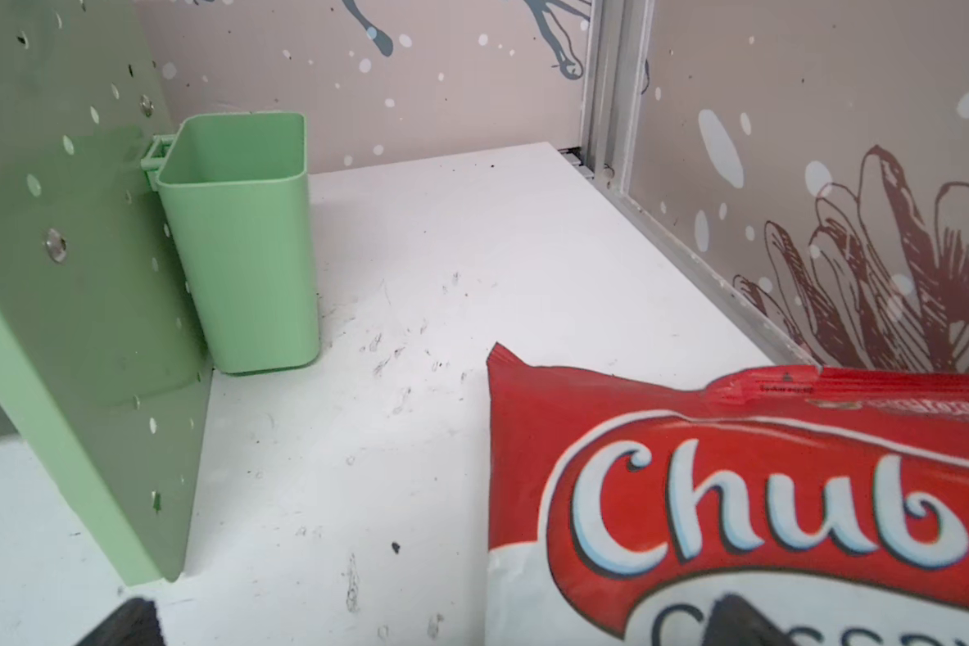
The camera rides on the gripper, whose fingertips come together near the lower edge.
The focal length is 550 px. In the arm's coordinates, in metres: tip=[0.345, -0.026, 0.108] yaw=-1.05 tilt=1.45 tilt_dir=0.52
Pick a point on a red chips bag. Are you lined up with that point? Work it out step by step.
Red chips bag: at (757, 507)
Going straight down, the gripper lands: below the picture
Offset right in the picture ≈ 0.085 m
Offset up in the picture ≈ 0.041 m
Picture right, in the arm's axes = (cos(yaw), sin(yaw)) = (cos(-1.05), sin(-1.05)) = (0.498, -0.867)
Picture up, in the arm's axes = (-sin(yaw), cos(yaw)) = (0.867, 0.498)
Move = offset right * picture right + offset up * picture up = 0.085 * (0.498, -0.867) + 0.041 * (0.867, 0.498) = (0.078, -0.053) m
Goal = tip + move = (0.345, -0.026) + (0.078, -0.053) = (0.423, -0.079) m
Length of the move = sqrt(0.078^2 + (-0.053)^2) = 0.094 m
Lined up (within 0.02 m)? 0.094 >= 0.02, so no
